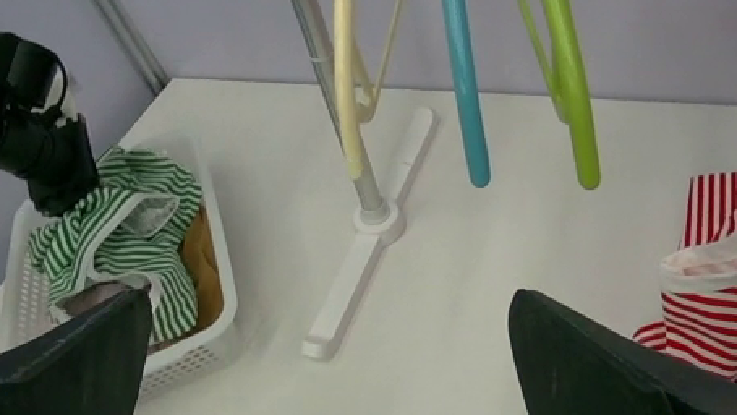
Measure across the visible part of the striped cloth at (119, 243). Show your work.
Real size ≈ 17.2 cm
Opposite edges: (28, 240), (178, 246)
Size in pixels = √((178 − 28)² + (246 − 240)²) = 150 px
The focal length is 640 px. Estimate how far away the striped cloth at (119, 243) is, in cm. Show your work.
Depth = focal length × real size / size in pixels = 640 × 17.2 / 150 = 73.4 cm
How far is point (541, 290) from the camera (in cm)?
63.5
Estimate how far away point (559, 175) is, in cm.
72.3
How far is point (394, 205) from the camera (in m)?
0.742
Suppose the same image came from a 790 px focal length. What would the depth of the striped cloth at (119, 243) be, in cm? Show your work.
Depth = focal length × real size / size in pixels = 790 × 17.2 / 150 = 90.6 cm
